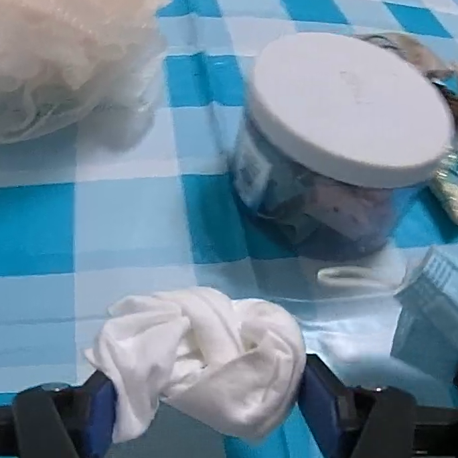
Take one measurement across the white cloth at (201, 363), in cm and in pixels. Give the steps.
Actual span ≈ 5.5 cm
Opposite edges: (92, 365), (305, 362)
Span in the image = √((305 - 92)² + (365 - 362)²) = 213 px
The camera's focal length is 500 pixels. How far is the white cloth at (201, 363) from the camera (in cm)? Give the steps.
Depth = focal length · actual span / span in the image = 500 · 5.5 / 213 = 12.9 cm
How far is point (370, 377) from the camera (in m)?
0.21
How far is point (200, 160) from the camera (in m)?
0.27
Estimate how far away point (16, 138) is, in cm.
25.7
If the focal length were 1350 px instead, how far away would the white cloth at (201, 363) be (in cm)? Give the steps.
Depth = focal length · actual span / span in the image = 1350 · 5.5 / 213 = 34.9 cm
